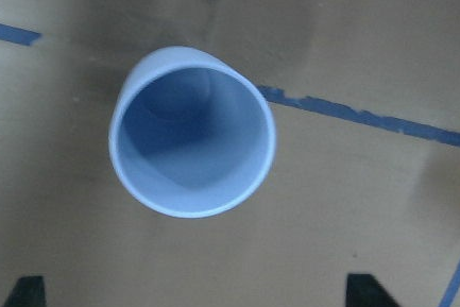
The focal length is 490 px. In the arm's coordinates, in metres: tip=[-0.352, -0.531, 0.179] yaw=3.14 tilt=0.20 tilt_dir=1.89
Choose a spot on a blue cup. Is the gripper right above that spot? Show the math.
Blue cup: pixel (193, 126)
Going straight down, the gripper lands at: (160, 110)
Offset right in the picture ≈ 0.022 m
Offset up in the picture ≈ -0.009 m
Picture right, in the arm's axes = (cos(yaw), sin(yaw)) = (cos(3.14), sin(3.14)) = (-1.000, 0.002)
Picture up, in the arm's axes = (-sin(yaw), cos(yaw)) = (-0.002, -1.000)
Move = offset right * picture right + offset up * picture up = 0.022 * (-1.000, 0.002) + (-0.009) * (-0.002, -1.000) = (-0.022, 0.009) m
Target = tip + move = (-0.352, -0.531) + (-0.022, 0.009) = (-0.374, -0.522) m
Distance to move = sqrt((-0.022)^2 + 0.009^2) = 0.024 m
Lined up (within 0.02 m)? 0.024 >= 0.02, so no
